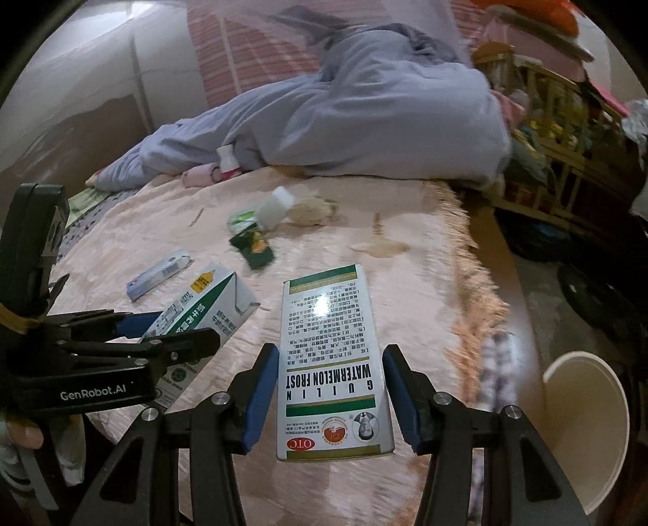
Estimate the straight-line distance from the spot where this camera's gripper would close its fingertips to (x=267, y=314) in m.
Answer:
0.13

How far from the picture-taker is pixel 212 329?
138 millimetres

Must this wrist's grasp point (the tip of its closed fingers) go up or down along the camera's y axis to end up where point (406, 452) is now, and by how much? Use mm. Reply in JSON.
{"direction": "down", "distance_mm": 76}

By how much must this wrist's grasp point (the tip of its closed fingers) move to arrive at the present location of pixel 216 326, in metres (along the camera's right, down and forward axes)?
(-0.071, -0.011, 0.018)

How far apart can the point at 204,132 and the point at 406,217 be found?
56.7cm

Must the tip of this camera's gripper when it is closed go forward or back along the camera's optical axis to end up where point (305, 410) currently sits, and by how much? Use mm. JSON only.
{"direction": "back", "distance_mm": 37}

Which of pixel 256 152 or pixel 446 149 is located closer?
pixel 446 149

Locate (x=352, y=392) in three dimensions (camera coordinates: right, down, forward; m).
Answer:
(0.010, 0.042, 0.092)

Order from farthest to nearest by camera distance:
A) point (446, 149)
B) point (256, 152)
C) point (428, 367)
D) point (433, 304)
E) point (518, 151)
1. point (256, 152)
2. point (518, 151)
3. point (446, 149)
4. point (433, 304)
5. point (428, 367)

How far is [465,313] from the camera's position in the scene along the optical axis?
19.6 cm

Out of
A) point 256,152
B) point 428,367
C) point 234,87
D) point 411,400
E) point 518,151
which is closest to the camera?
point 411,400

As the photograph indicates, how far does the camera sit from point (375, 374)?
9.5 centimetres

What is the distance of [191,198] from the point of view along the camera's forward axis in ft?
1.61

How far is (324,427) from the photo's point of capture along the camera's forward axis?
86mm

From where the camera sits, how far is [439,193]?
31.1cm

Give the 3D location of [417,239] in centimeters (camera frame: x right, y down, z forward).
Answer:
(10.6, -5.5, 27.3)

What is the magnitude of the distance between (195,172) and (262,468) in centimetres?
65.7

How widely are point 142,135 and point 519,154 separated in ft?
7.59

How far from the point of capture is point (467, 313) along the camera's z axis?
0.635ft

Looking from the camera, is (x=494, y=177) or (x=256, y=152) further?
(x=256, y=152)

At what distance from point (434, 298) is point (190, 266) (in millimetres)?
338

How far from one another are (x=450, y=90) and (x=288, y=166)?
13.54 inches

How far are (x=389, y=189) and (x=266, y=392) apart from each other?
336 mm

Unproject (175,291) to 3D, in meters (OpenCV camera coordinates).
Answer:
(-0.214, 0.006, 0.309)

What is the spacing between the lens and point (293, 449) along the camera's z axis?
83 millimetres

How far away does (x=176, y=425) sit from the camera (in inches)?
2.41

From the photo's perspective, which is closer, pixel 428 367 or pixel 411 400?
pixel 411 400
